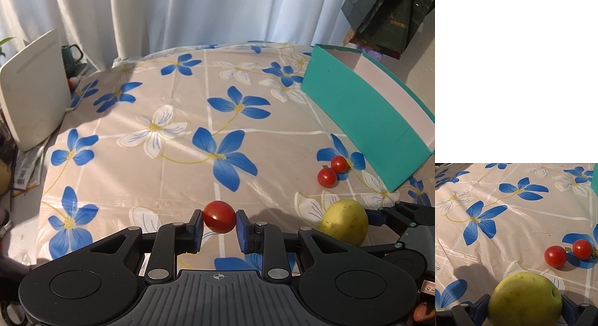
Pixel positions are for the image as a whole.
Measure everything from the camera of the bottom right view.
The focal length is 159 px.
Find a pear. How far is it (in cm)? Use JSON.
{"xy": [525, 308], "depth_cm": 10.3}
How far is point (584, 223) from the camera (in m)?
0.241
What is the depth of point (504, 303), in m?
0.106
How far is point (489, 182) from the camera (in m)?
0.343
